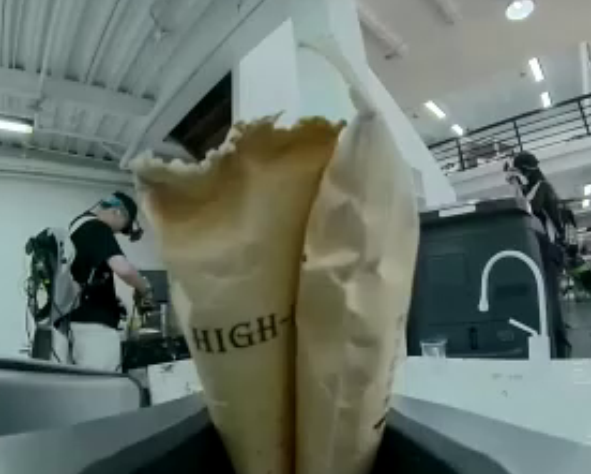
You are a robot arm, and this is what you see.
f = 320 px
### depth of the brown paper packet located at (281, 322)
Give it in meters. Number only.
0.069

